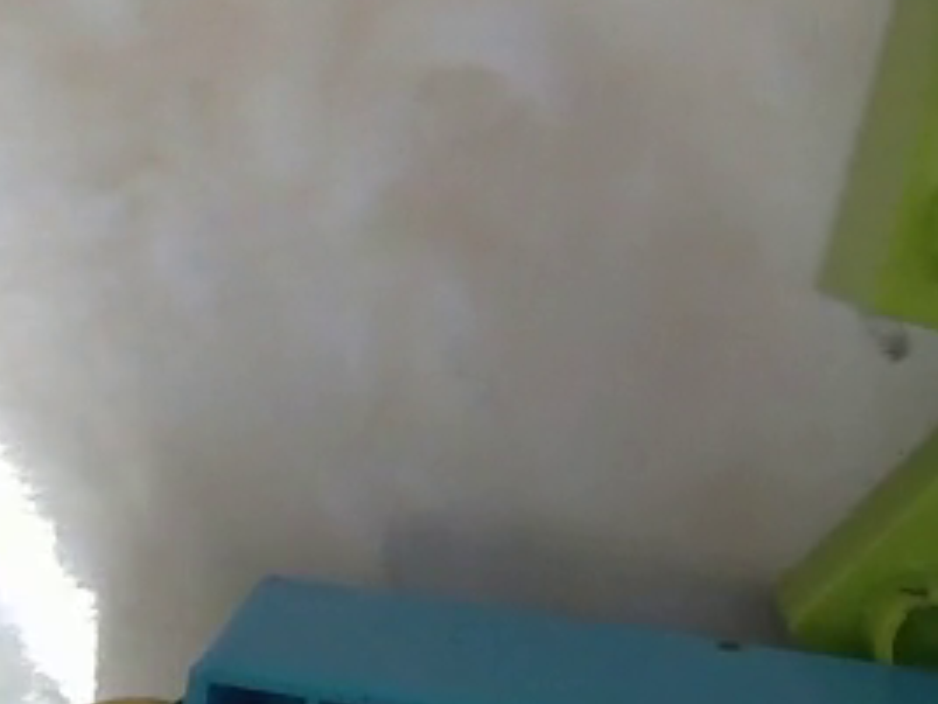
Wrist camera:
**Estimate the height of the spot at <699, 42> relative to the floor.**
0.0 in

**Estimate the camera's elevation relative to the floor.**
4.7 in

